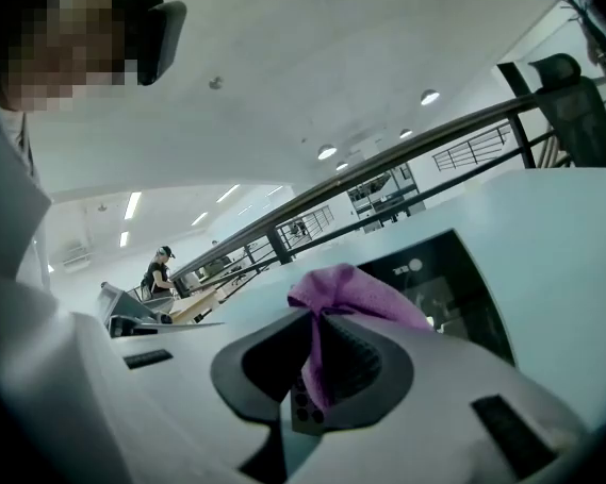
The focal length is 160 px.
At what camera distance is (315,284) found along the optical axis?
4.43 inches

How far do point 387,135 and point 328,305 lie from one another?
7.16 metres

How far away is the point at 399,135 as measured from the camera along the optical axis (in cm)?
480.3

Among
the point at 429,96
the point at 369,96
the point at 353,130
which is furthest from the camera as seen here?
the point at 353,130

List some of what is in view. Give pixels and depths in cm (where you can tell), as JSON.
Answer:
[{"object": "railing", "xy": [399, 171], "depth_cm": 613.8}, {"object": "distant person", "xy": [161, 267]}, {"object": "cloth", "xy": [341, 288], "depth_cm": 11.1}]

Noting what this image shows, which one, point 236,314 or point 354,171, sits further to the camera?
point 354,171

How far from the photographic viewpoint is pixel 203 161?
95.41 inches

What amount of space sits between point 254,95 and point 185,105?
4.007ft

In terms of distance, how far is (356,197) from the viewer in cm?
712.9

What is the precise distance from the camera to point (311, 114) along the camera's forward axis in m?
3.29

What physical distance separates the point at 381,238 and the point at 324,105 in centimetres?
427.9

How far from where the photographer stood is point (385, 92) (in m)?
2.92

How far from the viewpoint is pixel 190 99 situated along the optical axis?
5.533ft

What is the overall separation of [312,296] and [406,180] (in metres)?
8.08

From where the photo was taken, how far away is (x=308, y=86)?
8.098 feet

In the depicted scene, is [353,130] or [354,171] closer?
[354,171]

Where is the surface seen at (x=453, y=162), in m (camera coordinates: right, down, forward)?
(5.255, -2.726, 3.864)

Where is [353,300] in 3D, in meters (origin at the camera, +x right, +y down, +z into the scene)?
(0.035, 0.042, 0.109)
